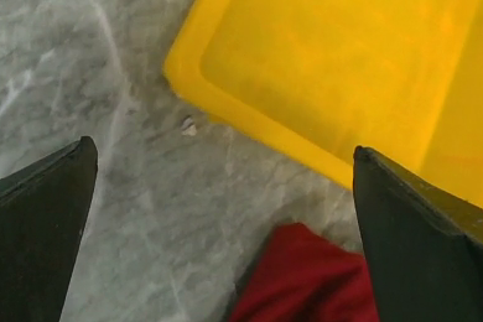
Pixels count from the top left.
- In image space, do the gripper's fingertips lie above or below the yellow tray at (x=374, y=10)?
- below
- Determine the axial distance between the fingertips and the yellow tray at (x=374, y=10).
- around 19.1 centimetres
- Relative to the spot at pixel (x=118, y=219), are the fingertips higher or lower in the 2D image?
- higher
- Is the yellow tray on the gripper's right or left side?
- right
